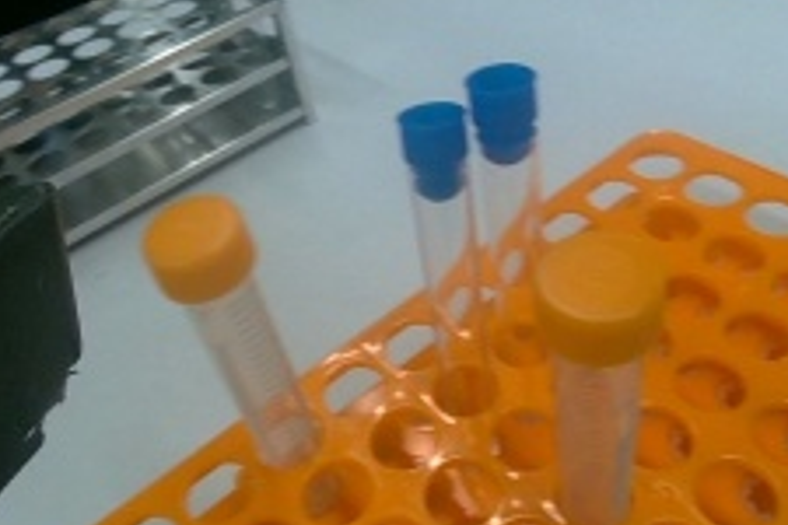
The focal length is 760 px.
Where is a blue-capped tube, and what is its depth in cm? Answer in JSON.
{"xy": [432, 124], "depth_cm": 17.2}
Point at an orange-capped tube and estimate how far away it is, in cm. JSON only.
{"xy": [197, 250], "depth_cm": 14.5}
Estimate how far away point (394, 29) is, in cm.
48.5
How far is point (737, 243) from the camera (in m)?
0.234
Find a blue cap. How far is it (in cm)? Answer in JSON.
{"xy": [502, 82], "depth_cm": 17.0}
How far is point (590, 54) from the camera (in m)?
0.422
